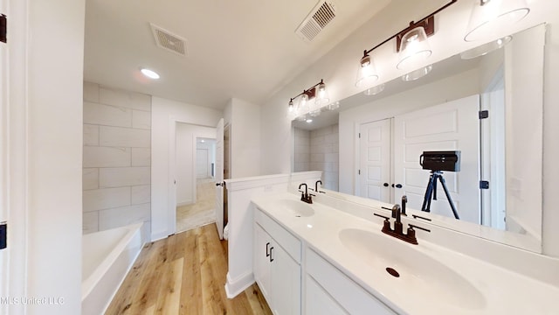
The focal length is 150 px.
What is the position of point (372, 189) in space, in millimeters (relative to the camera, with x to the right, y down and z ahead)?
(686, 235, 1138)

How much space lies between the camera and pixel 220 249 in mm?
2166

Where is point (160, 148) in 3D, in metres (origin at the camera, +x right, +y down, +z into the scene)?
(-1.95, -0.15, 2.52)

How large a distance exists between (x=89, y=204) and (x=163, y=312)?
190 centimetres

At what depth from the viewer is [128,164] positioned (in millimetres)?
2312

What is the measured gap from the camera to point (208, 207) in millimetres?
3871

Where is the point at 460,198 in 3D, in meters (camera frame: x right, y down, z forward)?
(0.93, 0.21, 0.79)

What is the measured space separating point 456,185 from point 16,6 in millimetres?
2170

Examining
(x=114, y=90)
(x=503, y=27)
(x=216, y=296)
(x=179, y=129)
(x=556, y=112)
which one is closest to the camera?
(x=556, y=112)

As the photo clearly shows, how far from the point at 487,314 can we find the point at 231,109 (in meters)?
2.71

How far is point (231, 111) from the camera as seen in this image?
2.46 meters

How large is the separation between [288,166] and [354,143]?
89 centimetres

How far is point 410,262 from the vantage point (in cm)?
77

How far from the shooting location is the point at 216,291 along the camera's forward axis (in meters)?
1.50

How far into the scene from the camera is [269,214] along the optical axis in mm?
1264

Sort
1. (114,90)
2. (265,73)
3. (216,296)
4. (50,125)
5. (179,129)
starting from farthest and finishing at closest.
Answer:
(179,129)
(114,90)
(265,73)
(216,296)
(50,125)

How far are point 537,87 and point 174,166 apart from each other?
3501 millimetres

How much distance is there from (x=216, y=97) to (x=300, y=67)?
1.46 m

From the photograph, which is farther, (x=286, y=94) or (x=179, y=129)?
(x=179, y=129)

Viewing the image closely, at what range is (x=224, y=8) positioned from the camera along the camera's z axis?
3.45ft

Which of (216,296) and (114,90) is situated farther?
(114,90)

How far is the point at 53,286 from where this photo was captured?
78cm

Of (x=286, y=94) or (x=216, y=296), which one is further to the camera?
(x=286, y=94)
